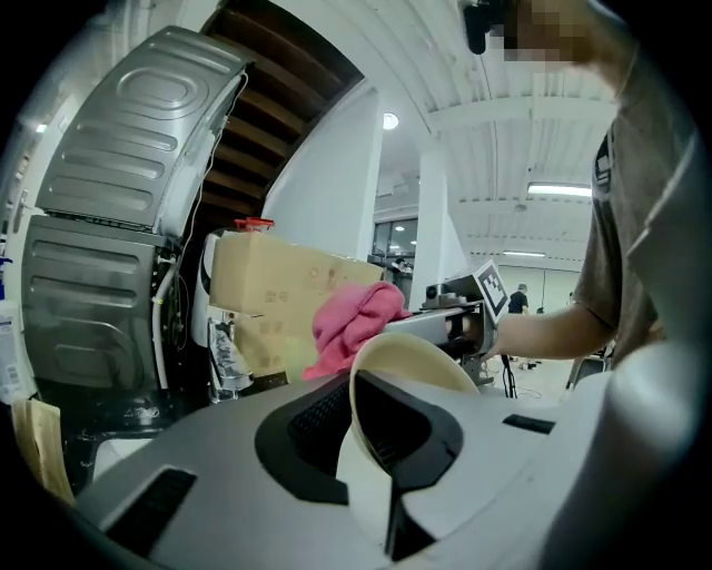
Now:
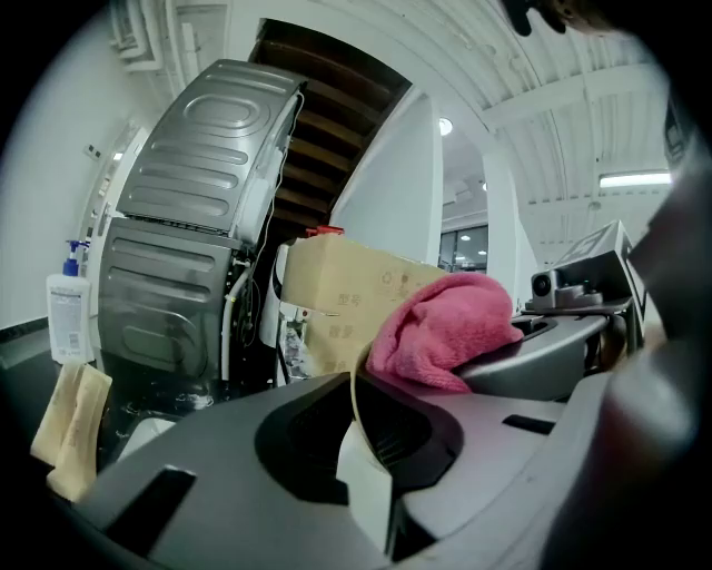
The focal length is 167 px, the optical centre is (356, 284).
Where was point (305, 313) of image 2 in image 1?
[232, 315]
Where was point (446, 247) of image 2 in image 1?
[381, 237]
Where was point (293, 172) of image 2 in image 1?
[228, 153]
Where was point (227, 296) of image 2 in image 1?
[154, 299]
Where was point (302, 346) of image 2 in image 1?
[232, 347]
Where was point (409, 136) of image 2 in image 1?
[352, 128]
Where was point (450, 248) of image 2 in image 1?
[384, 238]
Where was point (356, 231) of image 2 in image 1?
[288, 221]
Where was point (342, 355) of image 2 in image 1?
[275, 350]
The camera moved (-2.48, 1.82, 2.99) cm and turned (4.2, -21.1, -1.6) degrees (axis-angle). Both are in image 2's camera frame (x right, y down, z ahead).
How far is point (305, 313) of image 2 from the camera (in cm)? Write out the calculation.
Same point in image 1: (232, 315)
Lens distortion: too large to triangulate
Depth ≈ 26.1 cm
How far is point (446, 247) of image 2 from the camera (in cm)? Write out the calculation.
Same point in image 1: (381, 237)
Lens distortion: too large to triangulate
Depth ≈ 458.4 cm
